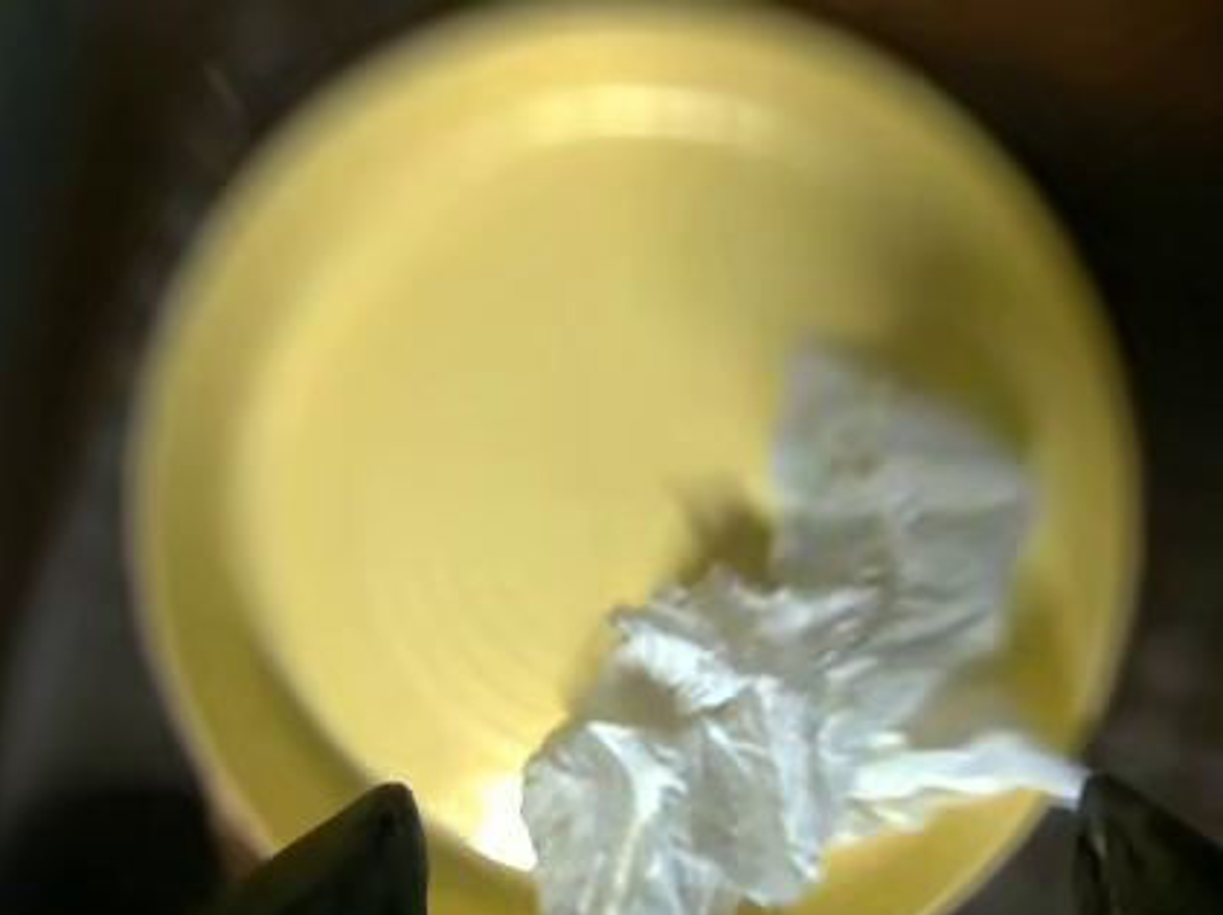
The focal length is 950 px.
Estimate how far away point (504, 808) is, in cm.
19.3
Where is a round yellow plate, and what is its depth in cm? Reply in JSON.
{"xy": [605, 198], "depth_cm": 18.3}
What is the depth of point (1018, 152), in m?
0.183
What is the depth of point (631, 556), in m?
0.187
